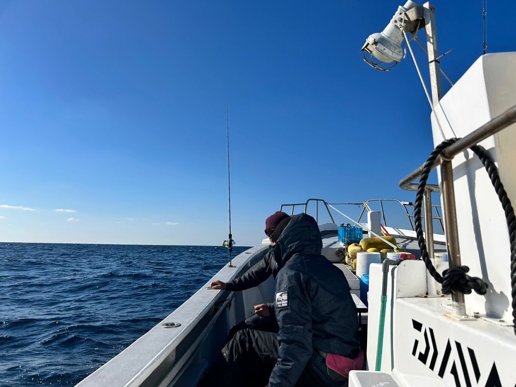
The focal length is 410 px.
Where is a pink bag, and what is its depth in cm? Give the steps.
Pixel: (342, 364)
Opposite edges: (326, 366), (363, 362)
Size in the image = √((363 − 326)² + (366 − 362)²) = 37 px
Physical size ≈ 17.5 cm
Depth = focal length × physical size ÷ size in the image = 410 × 17.5 ÷ 37 = 193.9 cm
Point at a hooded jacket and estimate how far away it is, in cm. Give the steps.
Pixel: (310, 304)
Opposite edges: (302, 213), (316, 373)
Size in the image = √((316 − 302)² + (373 − 213)²) = 161 px
Physical size ≈ 75.5 cm
Depth = focal length × physical size ÷ size in the image = 410 × 75.5 ÷ 161 = 192.3 cm
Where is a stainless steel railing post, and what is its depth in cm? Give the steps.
Pixel: (451, 231)
Opposite edges: (444, 160), (459, 315)
Size in the image = √((459 − 444)² + (315 − 160)²) = 156 px
Physical size ≈ 52.7 cm
Depth = focal length × physical size ÷ size in the image = 410 × 52.7 ÷ 156 = 138.5 cm
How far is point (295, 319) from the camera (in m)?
1.839
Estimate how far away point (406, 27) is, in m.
2.587
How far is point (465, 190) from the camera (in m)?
1.423
